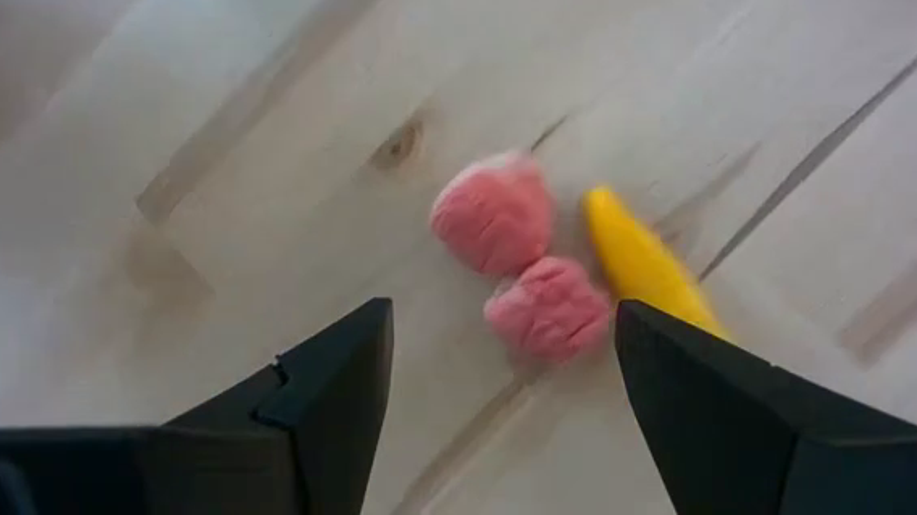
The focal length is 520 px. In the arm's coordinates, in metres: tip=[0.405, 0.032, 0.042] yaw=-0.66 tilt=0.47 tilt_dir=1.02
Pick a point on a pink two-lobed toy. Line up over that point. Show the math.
Pink two-lobed toy: pixel (520, 263)
Where the gripper would land: (504, 317)
Error right in the image ≈ 0.004 m
Error up in the image ≈ 0.012 m
Image right, in the arm's axes = (cos(yaw), sin(yaw)) = (cos(-0.66), sin(-0.66)) = (0.790, -0.613)
Image up, in the arm's axes = (-sin(yaw), cos(yaw)) = (0.613, 0.790)
Move = error right · image right + error up · image up = 0.004 · (0.790, -0.613) + 0.012 · (0.613, 0.790) = (0.011, 0.007) m
Goal = tip + move = (0.405, 0.032) + (0.011, 0.007) = (0.416, 0.039) m
Length of the move = √(0.011² + 0.007²) = 0.013 m
Lined up before moving (within 0.02 m)? 0.013 < 0.02, so yes
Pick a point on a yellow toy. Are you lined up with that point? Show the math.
Yellow toy: pixel (646, 262)
Where the gripper would land: (504, 317)
Error right in the image ≈ 0.036 m
Error up in the image ≈ 0.013 m
Image right, in the arm's axes = (cos(yaw), sin(yaw)) = (cos(-0.66), sin(-0.66)) = (0.790, -0.613)
Image up, in the arm's axes = (-sin(yaw), cos(yaw)) = (0.613, 0.790)
Move = error right · image right + error up · image up = 0.036 · (0.790, -0.613) + 0.013 · (0.613, 0.790) = (0.036, -0.012) m
Goal = tip + move = (0.405, 0.032) + (0.036, -0.012) = (0.441, 0.020) m
Length of the move = √(0.036² + (-0.012)²) = 0.038 m
Lined up (within 0.02 m)? 0.038 ≥ 0.02, so no
